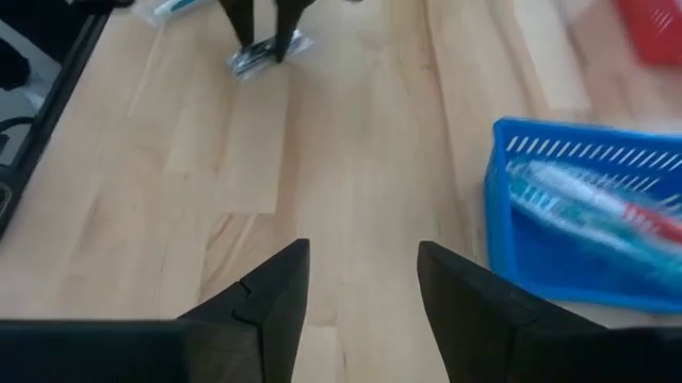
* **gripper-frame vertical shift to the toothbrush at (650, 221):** Down by 2.6 cm.
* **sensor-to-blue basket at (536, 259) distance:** 23.9 cm.
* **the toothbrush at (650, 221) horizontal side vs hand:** Right.
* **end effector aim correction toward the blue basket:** Right by 12.7 cm, down by 7.1 cm.
